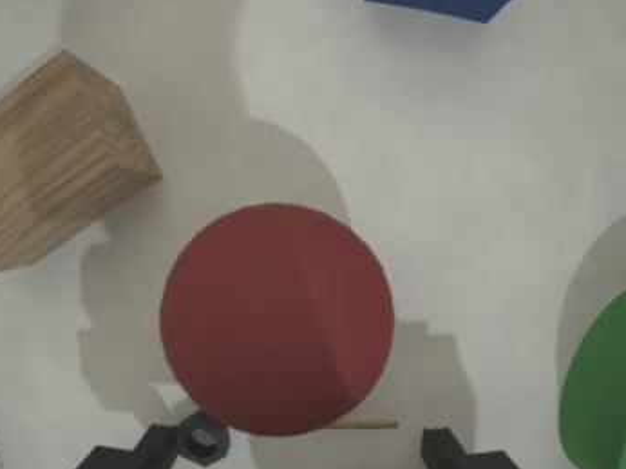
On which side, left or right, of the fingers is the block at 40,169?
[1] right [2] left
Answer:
2
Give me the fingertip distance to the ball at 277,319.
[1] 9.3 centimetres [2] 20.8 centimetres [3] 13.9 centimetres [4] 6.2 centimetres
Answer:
1
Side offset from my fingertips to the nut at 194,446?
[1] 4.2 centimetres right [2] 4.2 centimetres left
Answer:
2
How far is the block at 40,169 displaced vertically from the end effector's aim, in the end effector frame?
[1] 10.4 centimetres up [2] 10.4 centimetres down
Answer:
1
